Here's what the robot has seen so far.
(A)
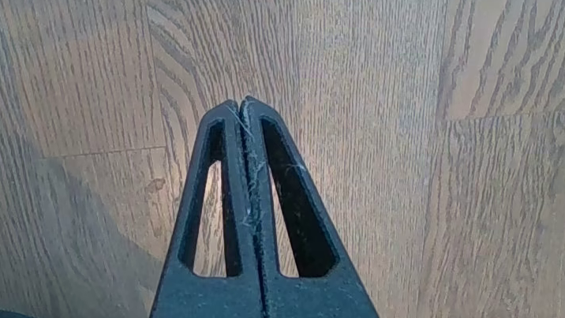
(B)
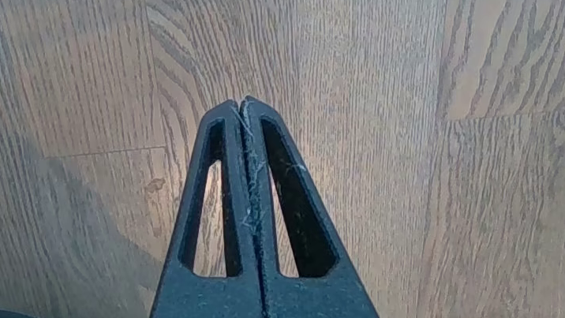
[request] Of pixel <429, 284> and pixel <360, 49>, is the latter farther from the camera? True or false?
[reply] False
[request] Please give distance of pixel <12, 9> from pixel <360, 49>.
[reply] 0.299 meters
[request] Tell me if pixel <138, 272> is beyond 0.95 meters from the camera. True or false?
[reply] False
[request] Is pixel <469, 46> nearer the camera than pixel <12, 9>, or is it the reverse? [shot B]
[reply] Pixel <12, 9>
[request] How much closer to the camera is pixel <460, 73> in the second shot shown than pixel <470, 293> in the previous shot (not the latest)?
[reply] 0.112 meters
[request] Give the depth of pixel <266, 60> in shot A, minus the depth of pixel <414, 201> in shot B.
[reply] -0.082 meters
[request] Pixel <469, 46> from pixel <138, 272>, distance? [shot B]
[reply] 0.385 meters
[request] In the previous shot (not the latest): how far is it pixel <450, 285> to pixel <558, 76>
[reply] 0.234 meters
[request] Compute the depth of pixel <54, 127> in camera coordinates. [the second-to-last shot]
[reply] 0.442 meters
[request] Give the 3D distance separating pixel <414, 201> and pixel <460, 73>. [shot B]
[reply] 0.130 meters
